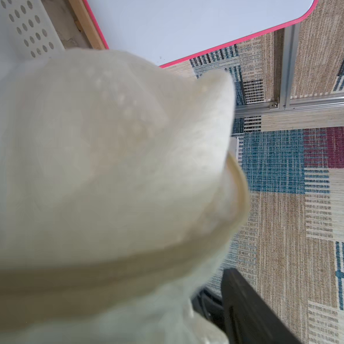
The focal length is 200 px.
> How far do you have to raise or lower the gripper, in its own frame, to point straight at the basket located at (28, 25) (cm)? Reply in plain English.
The gripper's vertical error to the basket located at (28, 25), expressed in its own frame, is 12.6 centimeters up.
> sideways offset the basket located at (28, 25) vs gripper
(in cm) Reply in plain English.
The lateral shift required before the jaws line up with the basket located at (28, 25) is 16.5 centimeters to the left.
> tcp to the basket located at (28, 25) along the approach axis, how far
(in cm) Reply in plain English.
The basket located at (28, 25) lies ahead of the gripper tips, along the gripper axis, by 22.3 centimeters.
